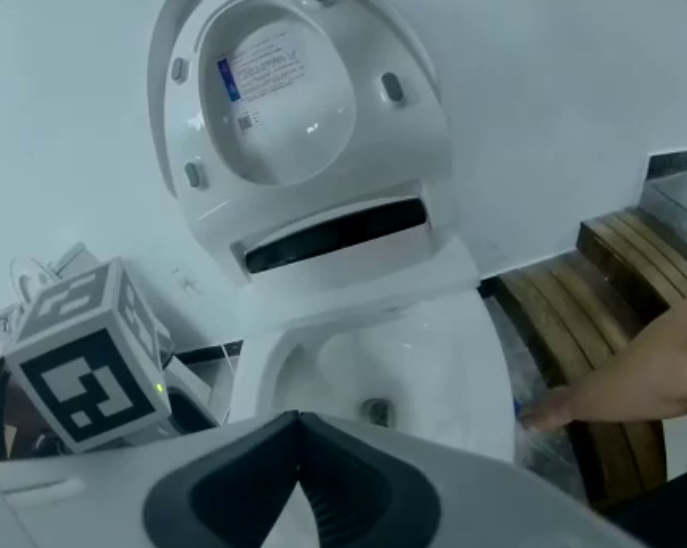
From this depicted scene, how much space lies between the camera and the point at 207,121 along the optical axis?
0.934 feet

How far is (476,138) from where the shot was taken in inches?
18.99

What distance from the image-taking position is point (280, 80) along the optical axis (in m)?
0.313

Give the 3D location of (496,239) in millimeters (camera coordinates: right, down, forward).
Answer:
(427, -101, 638)

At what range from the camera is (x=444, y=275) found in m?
0.348

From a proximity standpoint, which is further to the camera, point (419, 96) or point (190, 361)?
point (190, 361)

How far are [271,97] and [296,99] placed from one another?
41 mm

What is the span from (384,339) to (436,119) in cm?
35.1

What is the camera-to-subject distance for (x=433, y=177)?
0.305 meters

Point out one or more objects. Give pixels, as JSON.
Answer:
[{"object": "wooden bench", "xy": [586, 297]}]

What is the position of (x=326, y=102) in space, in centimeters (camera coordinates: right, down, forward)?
(-1.6, -25.3, 32.2)

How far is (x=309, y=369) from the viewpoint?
434mm

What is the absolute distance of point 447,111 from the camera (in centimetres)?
44.8

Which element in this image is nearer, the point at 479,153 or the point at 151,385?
the point at 151,385

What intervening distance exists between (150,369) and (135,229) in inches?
25.92

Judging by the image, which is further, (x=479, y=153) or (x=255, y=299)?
(x=479, y=153)

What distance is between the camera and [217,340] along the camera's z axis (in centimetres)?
80.1

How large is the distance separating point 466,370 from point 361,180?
0.264 m
